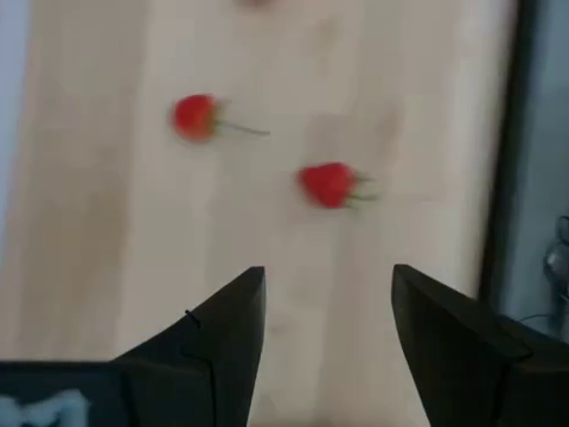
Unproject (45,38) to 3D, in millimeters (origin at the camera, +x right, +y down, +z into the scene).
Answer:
(-120, -88, 193)

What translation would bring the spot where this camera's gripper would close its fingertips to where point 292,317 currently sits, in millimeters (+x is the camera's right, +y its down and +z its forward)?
(-6, 54, 161)

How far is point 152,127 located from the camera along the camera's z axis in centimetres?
21.9

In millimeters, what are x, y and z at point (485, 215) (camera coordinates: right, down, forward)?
(184, 2, 348)

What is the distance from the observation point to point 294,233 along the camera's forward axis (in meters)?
0.265

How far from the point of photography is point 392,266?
12.03 inches

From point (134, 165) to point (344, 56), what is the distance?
0.528 ft

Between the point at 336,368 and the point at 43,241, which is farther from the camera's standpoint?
the point at 336,368

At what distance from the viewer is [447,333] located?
0.074m

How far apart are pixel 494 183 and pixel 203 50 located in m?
0.278

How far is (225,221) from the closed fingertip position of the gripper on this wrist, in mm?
143

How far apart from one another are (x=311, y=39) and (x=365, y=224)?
0.137m

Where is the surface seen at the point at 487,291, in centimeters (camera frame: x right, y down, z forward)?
(18.6, 7.1, 34.5)

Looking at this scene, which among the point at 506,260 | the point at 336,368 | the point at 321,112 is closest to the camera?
the point at 321,112

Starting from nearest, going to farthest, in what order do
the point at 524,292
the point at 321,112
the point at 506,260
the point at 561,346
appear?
the point at 561,346 < the point at 321,112 < the point at 506,260 < the point at 524,292

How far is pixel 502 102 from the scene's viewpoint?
1.129 feet

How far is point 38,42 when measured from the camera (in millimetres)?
191

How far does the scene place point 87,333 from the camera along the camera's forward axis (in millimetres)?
213

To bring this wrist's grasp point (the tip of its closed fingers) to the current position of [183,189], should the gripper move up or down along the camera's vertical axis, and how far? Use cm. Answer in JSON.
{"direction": "up", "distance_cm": 3.4}

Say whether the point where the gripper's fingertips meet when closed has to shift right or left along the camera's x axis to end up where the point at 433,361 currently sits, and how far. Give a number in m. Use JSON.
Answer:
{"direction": "right", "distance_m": 0.020}

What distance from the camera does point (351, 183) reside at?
246mm

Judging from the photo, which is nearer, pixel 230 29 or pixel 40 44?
pixel 40 44

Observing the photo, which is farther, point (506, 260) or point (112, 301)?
point (506, 260)

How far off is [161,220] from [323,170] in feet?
0.346

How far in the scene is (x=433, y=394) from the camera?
80 millimetres

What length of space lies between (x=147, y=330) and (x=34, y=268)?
0.227 feet

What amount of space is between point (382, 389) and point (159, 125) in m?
0.264
